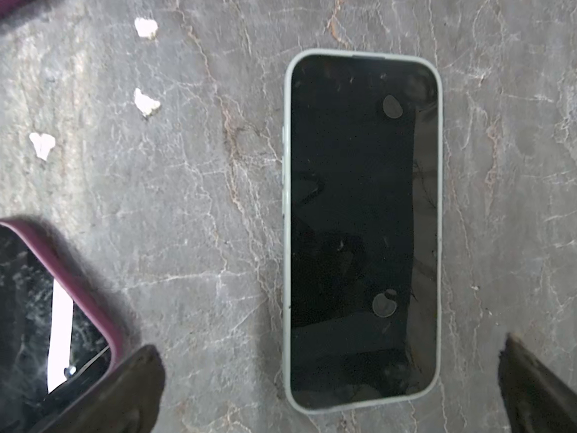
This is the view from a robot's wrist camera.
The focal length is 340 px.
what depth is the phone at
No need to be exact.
157 millimeters
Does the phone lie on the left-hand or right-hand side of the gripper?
Right
